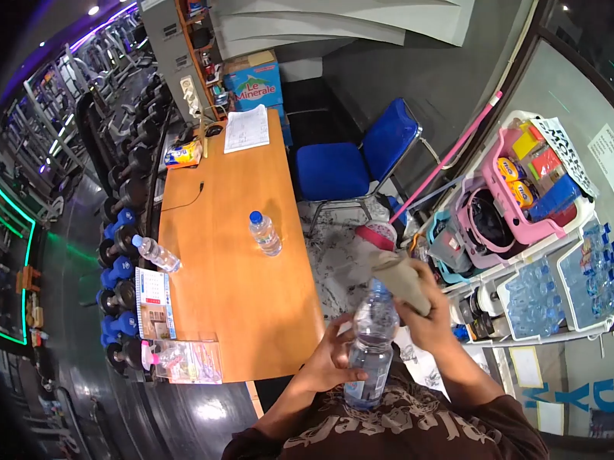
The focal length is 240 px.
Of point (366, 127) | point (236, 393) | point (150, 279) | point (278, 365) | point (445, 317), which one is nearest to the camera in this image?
point (445, 317)

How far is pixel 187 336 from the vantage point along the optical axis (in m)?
0.703

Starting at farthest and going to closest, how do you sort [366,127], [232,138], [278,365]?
[366,127], [232,138], [278,365]

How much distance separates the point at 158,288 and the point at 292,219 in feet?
1.886

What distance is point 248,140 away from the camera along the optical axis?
3.536ft

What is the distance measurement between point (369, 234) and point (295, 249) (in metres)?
1.011

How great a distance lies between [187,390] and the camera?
4.325 ft

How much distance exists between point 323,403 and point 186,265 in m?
0.688

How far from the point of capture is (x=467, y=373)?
10.04 inches

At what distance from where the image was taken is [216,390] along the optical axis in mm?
1309

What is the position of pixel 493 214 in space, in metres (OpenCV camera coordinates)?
(0.797, -0.070, 0.790)

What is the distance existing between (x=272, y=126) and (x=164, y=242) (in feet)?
2.445

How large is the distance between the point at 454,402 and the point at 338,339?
25.1 centimetres

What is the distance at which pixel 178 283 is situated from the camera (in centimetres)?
78.4

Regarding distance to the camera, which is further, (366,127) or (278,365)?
(366,127)

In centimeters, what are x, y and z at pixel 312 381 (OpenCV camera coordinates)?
(0.1, 23.3, 31.1)

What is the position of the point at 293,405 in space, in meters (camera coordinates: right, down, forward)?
(-0.032, 0.298, 0.323)

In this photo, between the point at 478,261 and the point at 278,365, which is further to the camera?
the point at 478,261

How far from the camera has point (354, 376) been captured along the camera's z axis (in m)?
0.287

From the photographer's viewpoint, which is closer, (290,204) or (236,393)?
(290,204)

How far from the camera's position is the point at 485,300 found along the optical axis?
0.836m

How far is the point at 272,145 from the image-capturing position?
1045 mm

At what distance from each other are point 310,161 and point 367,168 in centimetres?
34.9
